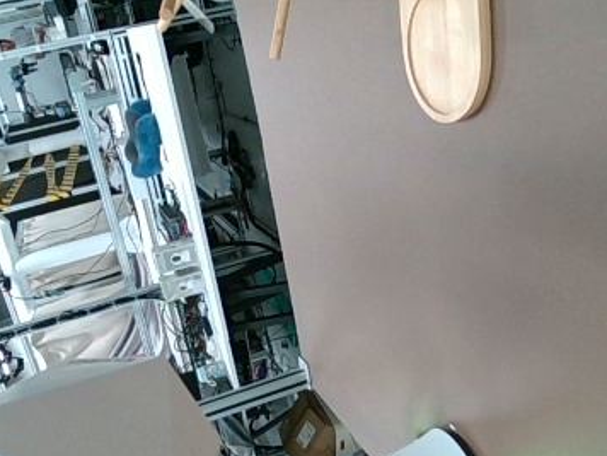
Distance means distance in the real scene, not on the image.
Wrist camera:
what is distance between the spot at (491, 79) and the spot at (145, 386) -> Approx. 54.3 centimeters.
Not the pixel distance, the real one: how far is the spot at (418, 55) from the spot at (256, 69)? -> Approx. 63.7 centimeters.
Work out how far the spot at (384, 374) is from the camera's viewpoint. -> Approx. 108.2 centimeters.
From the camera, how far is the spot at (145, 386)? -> Approx. 17.3 centimeters.
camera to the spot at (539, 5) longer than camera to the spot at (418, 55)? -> No.
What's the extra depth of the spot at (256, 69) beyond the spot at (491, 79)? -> Approx. 66.4 centimeters.
